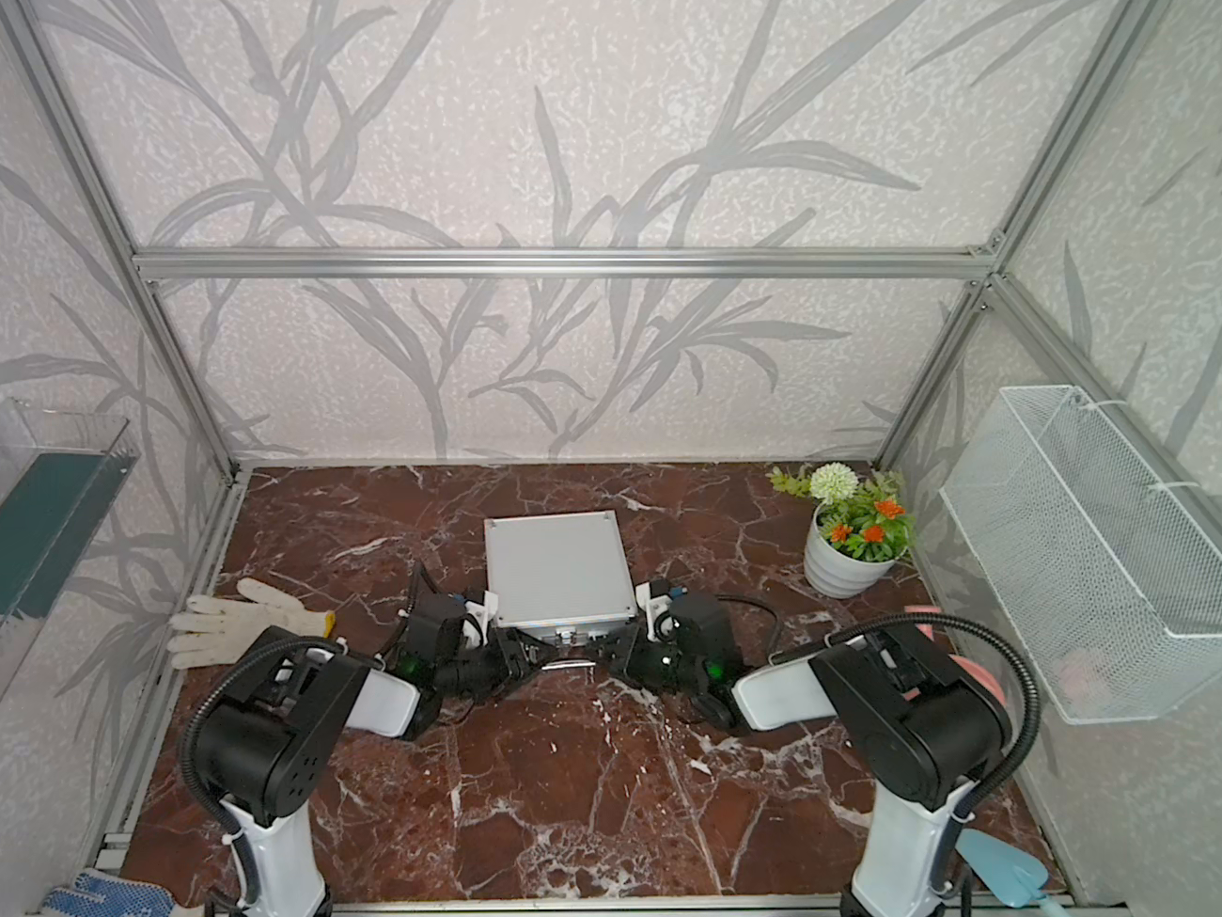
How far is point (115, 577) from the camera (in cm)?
95.9
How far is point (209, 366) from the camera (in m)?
1.110
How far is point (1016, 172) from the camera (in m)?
0.887
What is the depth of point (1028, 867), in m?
0.793
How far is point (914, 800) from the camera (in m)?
0.519
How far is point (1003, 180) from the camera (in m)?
0.896
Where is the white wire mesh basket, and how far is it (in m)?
(1143, 627), 0.619 m
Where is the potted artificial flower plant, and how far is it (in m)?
(861, 529), 0.942 m
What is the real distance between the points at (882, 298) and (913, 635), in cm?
67.1
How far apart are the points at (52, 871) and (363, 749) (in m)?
0.382
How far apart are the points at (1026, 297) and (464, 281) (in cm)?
76.7
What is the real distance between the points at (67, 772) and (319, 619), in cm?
35.2
